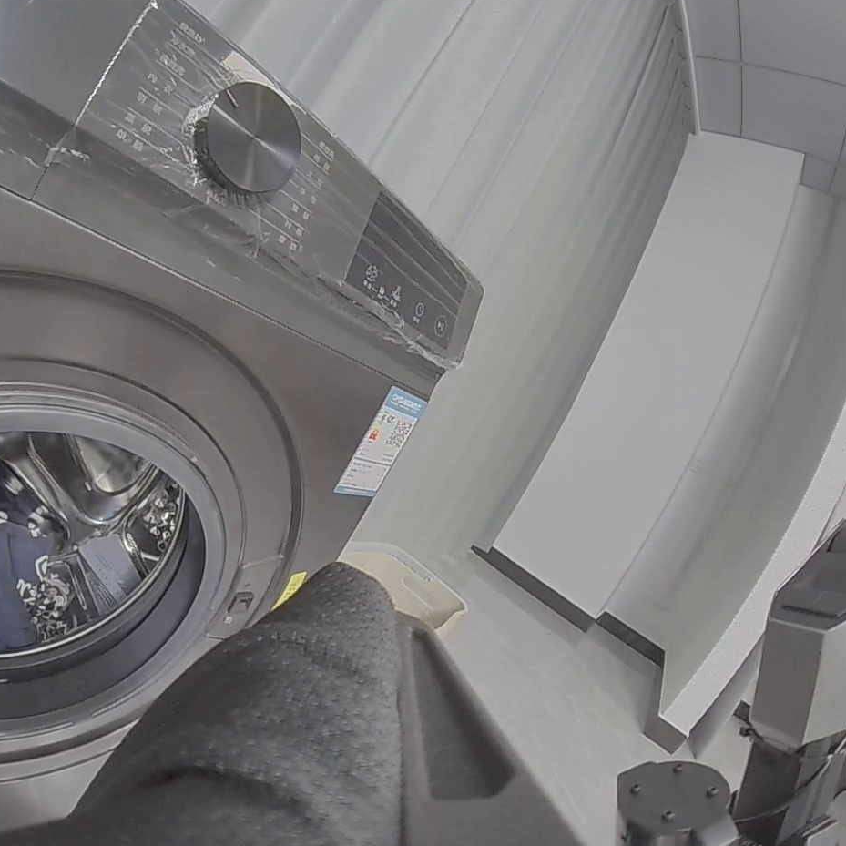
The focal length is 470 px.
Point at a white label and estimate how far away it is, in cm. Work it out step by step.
Location: (396, 418)
Edges: (353, 494), (410, 394)
Size in pixels = sqrt((410 - 353)^2 + (494 - 394)^2) = 115 px
Real size: about 11.0 cm
Distance from the camera = focal length * real size / size in pixels = 470 * 11.0 / 115 = 45.0 cm
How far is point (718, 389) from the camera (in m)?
2.110
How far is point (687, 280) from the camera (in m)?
2.291
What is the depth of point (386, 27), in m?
0.838
